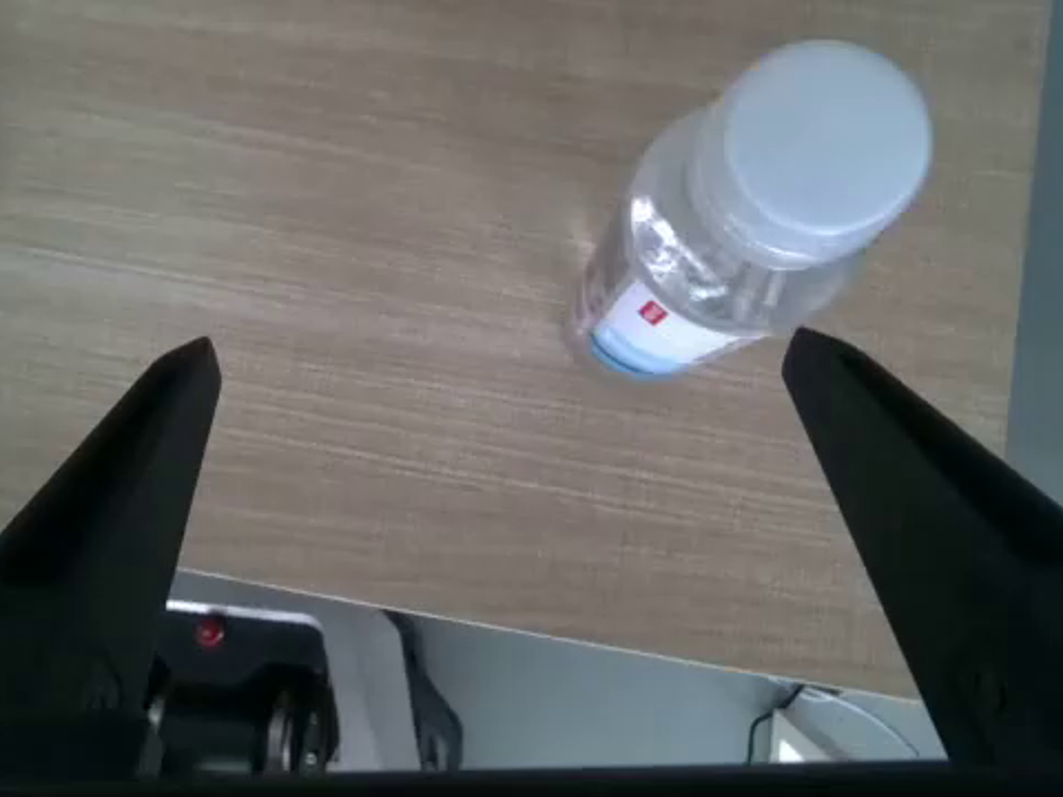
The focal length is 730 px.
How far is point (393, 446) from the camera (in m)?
0.330
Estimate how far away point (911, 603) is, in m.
0.091
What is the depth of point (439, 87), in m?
0.347
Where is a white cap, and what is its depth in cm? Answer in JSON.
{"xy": [811, 158], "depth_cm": 15.0}
